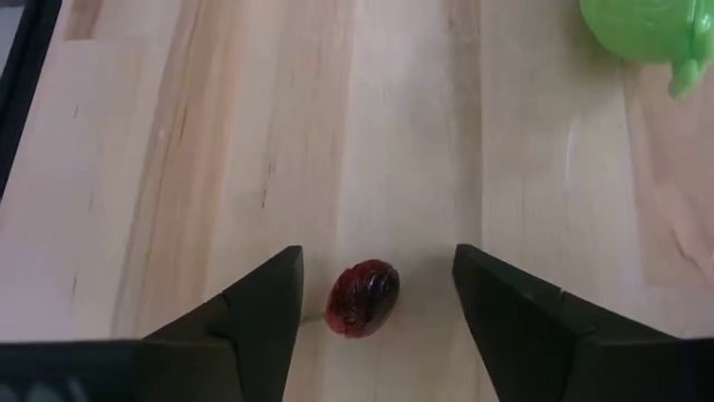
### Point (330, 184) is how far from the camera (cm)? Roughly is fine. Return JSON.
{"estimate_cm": 11}

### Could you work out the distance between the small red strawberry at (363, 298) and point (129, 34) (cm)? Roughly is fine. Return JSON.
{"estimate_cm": 14}

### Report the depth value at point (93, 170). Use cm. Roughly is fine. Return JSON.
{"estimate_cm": 13}

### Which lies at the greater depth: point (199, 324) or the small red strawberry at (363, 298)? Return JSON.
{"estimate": "small red strawberry at (363, 298)"}

